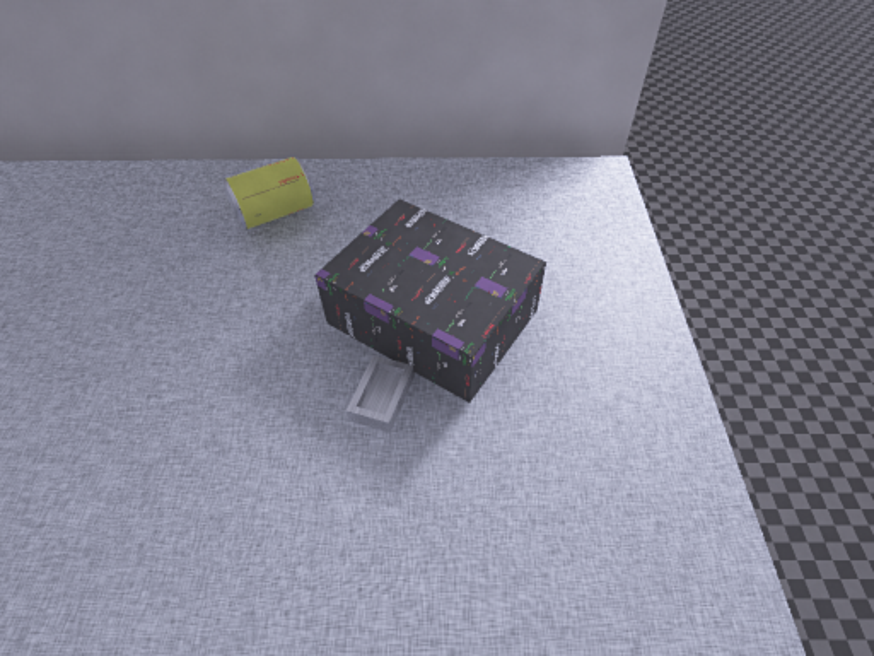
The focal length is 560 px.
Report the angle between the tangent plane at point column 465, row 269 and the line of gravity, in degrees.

90

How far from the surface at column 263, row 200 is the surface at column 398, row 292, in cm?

28.8

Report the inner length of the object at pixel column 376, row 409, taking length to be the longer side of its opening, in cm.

6.1

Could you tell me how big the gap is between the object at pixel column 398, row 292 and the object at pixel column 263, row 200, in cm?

15.0

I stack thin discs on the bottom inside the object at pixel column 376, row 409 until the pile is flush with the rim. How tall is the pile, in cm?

1.3

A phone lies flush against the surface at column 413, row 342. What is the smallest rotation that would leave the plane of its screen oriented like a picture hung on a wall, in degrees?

0

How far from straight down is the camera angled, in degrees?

39

